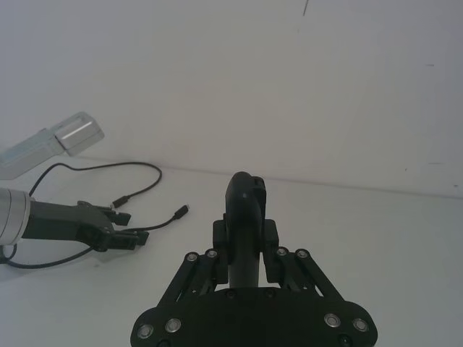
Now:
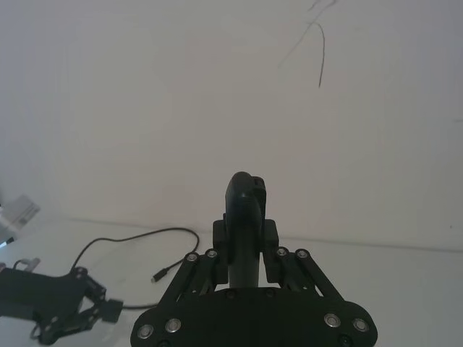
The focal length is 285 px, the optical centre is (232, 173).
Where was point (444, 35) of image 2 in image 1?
out of view
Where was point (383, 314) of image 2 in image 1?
[342, 245]
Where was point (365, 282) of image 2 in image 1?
[327, 218]
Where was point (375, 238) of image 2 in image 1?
[338, 182]
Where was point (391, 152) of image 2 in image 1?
[367, 95]
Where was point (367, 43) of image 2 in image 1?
out of view
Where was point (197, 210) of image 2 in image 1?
[163, 143]
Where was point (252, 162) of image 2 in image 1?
[227, 94]
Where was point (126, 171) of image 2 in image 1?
[84, 94]
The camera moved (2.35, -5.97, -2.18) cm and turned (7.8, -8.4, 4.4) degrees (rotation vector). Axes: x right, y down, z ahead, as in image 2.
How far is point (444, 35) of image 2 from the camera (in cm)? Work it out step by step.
Match in image 1: out of view, so can't triangulate
Depth by eye ≈ 44.1 cm
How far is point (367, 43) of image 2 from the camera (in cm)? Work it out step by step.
Match in image 1: out of view, so can't triangulate
Depth by eye ≈ 47.0 cm
